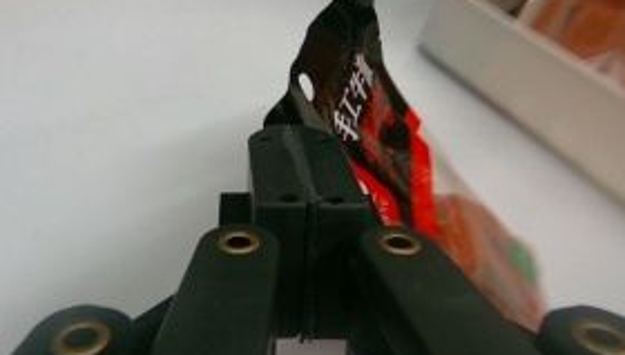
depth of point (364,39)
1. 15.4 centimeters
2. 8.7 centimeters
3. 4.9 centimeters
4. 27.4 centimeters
1
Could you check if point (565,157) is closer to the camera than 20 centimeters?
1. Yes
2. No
2
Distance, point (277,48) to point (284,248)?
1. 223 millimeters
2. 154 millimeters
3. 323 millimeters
1
